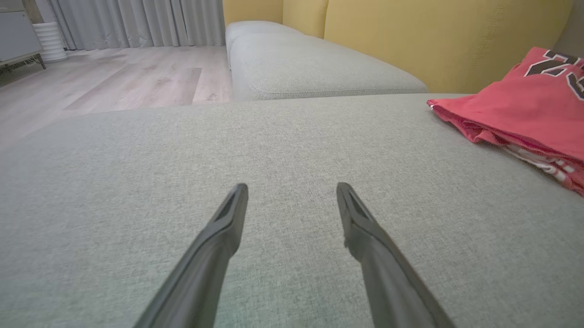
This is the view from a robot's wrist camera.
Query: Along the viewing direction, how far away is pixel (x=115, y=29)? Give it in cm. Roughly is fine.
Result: 272 centimeters.
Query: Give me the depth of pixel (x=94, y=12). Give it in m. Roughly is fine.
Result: 2.56 meters.
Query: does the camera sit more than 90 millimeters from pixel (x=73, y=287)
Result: Yes.
